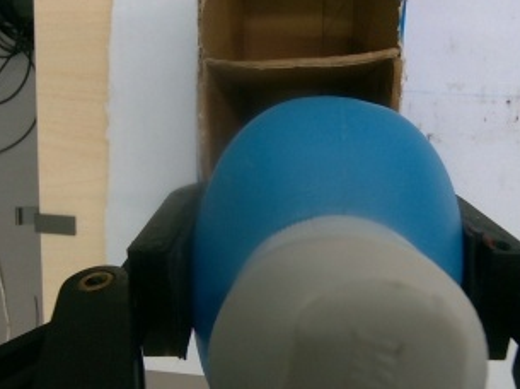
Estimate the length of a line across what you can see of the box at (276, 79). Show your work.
Actual span ≈ 9.8 cm
Edges: (198, 79), (399, 79)
Span in pixels = 399 - 198 = 201 px
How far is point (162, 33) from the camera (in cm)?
35.1
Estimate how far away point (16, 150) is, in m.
1.073
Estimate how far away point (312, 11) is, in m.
0.328
